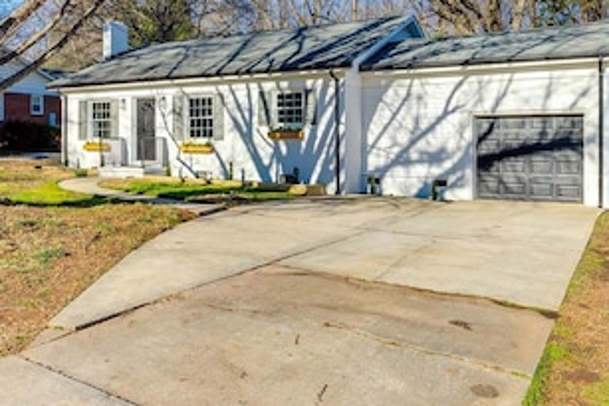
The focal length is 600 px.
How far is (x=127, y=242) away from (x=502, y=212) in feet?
23.1

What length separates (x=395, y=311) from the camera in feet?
16.7

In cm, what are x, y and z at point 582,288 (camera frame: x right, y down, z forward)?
(265, 79, 620)

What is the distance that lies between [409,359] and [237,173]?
36.8 feet

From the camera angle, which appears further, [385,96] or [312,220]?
[385,96]

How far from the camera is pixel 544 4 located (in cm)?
2698

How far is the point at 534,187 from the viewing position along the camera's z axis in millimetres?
12886

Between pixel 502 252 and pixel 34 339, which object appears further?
pixel 502 252

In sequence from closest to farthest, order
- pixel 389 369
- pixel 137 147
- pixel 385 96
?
pixel 389 369
pixel 385 96
pixel 137 147

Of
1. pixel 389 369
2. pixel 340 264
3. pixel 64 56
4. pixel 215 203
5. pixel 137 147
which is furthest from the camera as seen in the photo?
pixel 64 56

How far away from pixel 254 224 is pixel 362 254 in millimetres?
2281

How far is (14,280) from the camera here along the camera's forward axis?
5.39 meters

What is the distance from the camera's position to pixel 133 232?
7.61m

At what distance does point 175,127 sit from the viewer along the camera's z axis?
1587 cm

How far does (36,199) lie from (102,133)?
7121 millimetres

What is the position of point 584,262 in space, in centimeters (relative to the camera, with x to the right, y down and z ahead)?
(319, 64, 738)

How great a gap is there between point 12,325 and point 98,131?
45.8 ft

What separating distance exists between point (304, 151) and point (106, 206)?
5.65 metres

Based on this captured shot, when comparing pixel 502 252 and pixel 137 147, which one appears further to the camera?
pixel 137 147

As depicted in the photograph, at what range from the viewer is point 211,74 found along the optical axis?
1484 centimetres

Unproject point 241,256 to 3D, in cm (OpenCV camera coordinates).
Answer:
(-75, 59, 692)

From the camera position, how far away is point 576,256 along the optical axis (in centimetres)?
759

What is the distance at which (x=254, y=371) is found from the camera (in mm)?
3862
